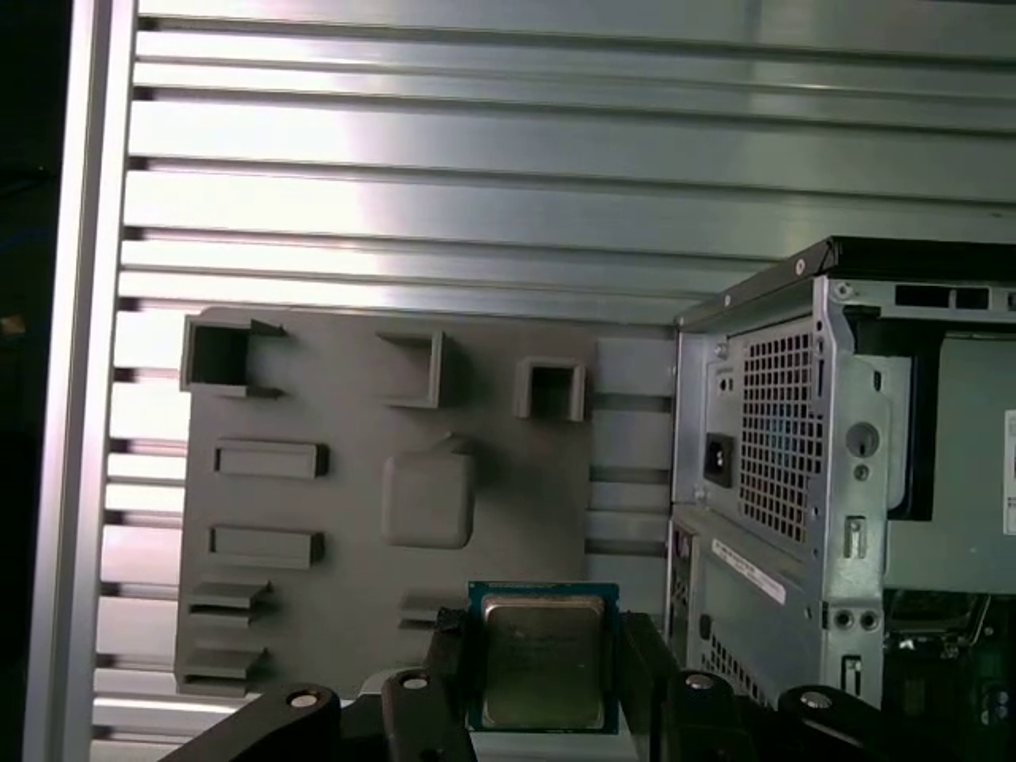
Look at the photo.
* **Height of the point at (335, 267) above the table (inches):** 0.0
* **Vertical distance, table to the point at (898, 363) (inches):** 6.6
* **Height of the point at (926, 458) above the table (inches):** 6.6
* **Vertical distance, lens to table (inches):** 13.5
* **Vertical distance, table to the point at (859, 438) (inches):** 6.7
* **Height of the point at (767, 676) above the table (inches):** 5.2
